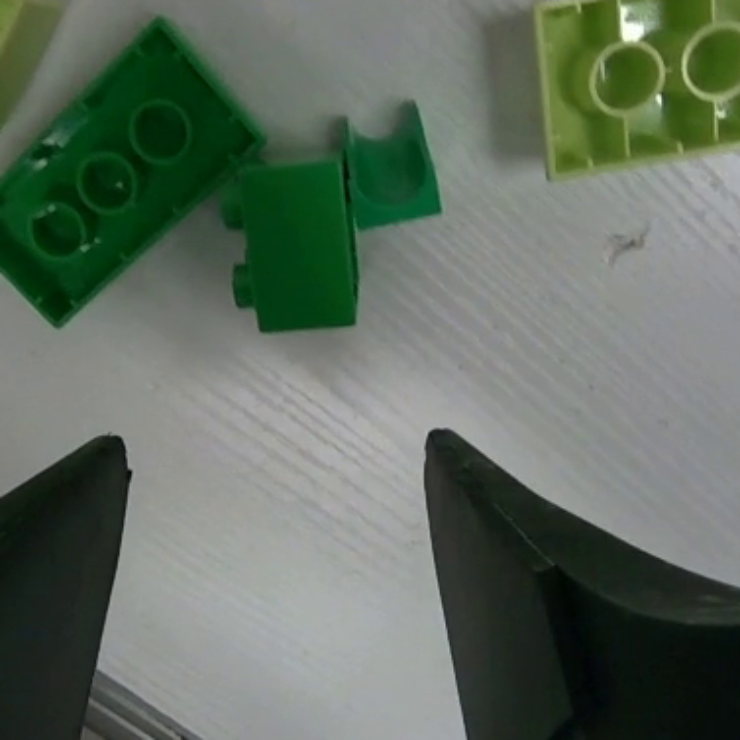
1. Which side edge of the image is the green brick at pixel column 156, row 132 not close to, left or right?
Right
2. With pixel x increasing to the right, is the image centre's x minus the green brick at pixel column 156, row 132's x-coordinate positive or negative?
Positive
